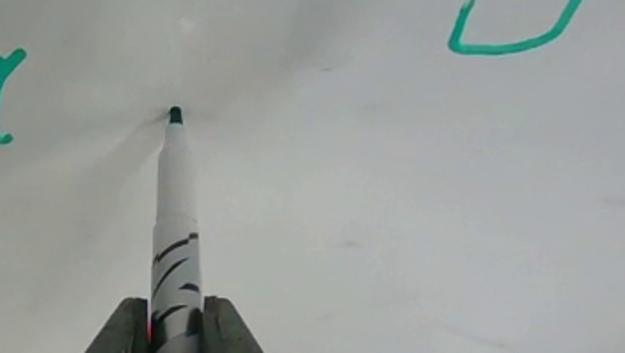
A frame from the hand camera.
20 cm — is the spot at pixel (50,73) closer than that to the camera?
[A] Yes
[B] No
A
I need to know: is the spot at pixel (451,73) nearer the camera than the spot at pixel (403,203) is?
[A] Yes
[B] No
A
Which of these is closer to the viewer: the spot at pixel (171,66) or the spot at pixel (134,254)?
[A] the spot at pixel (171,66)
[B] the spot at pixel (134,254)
A
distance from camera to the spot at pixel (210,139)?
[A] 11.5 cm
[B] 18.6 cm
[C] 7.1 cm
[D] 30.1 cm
B
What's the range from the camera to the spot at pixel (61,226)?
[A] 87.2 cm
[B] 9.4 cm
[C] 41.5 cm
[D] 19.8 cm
D
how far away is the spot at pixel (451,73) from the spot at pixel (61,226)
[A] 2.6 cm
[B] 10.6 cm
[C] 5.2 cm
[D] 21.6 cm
B
